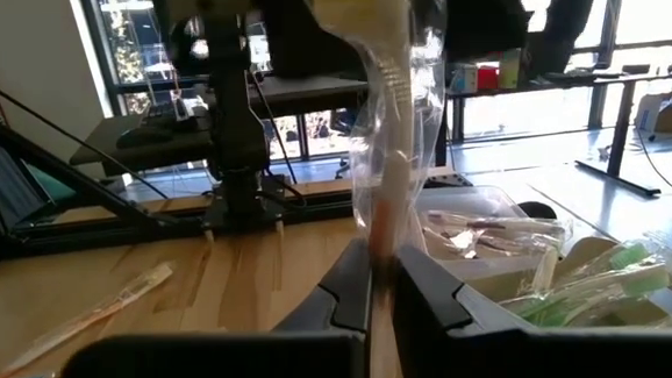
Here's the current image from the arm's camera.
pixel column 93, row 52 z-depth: 3.178 m
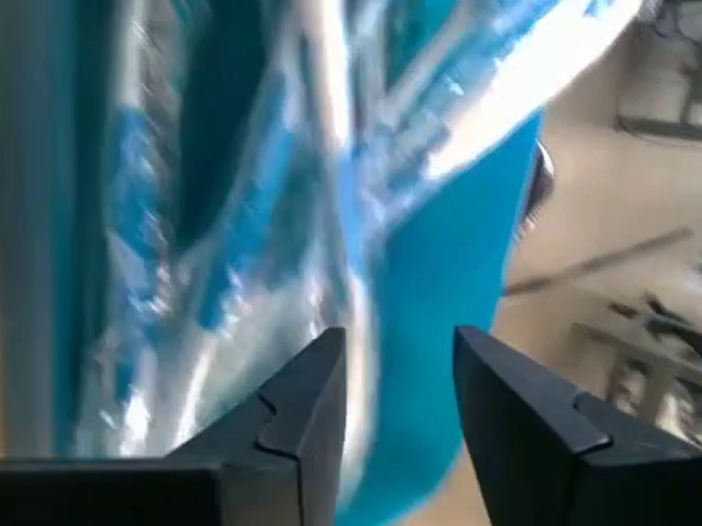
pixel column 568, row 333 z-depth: 2.724 m
